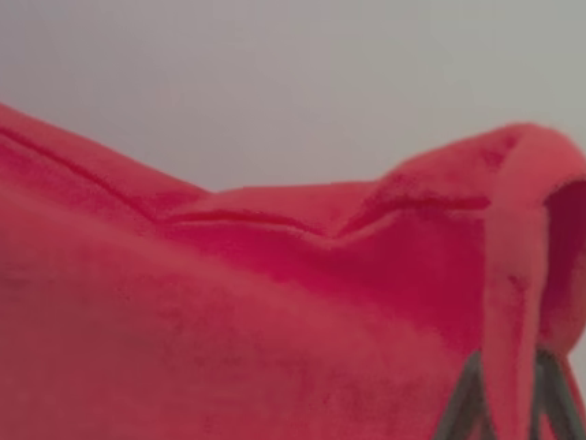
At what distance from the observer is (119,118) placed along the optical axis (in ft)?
0.730

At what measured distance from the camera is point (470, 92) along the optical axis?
170 mm

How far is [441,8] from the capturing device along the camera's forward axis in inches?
6.50

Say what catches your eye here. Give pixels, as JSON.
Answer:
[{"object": "garment", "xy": [84, 360]}]

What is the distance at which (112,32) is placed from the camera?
0.691 feet

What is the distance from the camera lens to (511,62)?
6.38 inches

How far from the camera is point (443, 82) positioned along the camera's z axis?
0.566 ft

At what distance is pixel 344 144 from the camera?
0.194 meters
